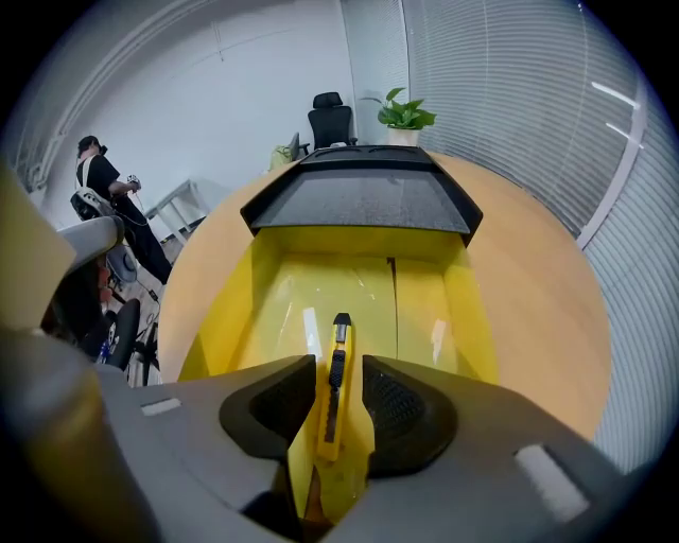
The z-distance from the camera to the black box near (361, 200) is 146 mm.
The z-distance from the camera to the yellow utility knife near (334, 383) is 113 mm.
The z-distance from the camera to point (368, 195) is 152 mm.
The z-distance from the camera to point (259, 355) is 123 mm.
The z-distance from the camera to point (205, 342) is 98 mm.
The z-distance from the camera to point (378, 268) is 160 mm.
